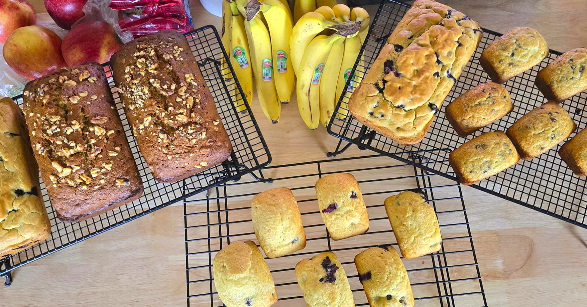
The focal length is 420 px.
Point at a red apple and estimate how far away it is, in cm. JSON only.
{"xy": [90, 43], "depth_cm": 61.1}
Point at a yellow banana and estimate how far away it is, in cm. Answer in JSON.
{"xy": [313, 77], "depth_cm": 63.6}
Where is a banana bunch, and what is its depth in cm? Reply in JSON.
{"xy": [326, 57], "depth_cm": 64.3}
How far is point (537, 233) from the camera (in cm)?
64.7
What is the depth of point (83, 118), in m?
0.518
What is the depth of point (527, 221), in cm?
65.2
